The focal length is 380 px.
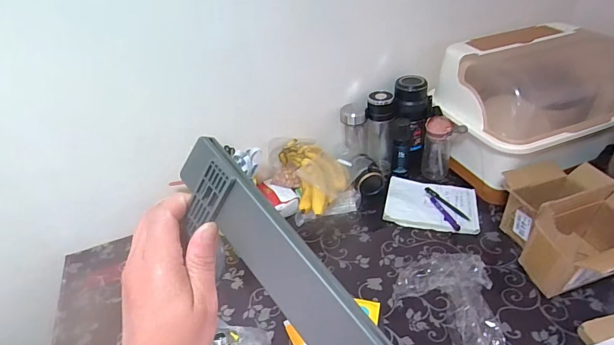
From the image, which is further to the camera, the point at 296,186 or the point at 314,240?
the point at 296,186

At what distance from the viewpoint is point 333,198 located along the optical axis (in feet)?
2.85

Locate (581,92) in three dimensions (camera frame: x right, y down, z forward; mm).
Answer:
(615, -180, 847)

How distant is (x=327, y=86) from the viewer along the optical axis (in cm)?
100.3

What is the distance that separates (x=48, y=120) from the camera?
1010 mm

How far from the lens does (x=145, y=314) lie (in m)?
0.24

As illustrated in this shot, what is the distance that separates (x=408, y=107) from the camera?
938mm

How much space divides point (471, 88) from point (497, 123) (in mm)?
100

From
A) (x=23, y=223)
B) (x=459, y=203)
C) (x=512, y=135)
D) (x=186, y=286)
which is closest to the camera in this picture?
(x=186, y=286)

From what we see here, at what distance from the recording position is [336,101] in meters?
0.99

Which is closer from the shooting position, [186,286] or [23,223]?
[186,286]

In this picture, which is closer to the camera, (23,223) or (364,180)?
(364,180)

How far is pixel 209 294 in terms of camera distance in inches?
10.10

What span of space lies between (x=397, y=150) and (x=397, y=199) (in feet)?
0.41

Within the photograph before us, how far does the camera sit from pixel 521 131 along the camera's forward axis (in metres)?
0.78

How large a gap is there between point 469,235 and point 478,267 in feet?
0.55

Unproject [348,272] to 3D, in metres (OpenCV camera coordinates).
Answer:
(0.086, 0.208, 0.789)

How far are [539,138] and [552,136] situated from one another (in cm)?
2.4

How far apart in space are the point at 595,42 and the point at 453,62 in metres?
0.32

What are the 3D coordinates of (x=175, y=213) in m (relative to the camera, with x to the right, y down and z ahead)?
(-0.090, 0.028, 0.263)

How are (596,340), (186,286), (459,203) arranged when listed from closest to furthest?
(186,286), (596,340), (459,203)

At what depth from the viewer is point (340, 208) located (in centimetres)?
93.0

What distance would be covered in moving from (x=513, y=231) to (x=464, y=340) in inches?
11.36
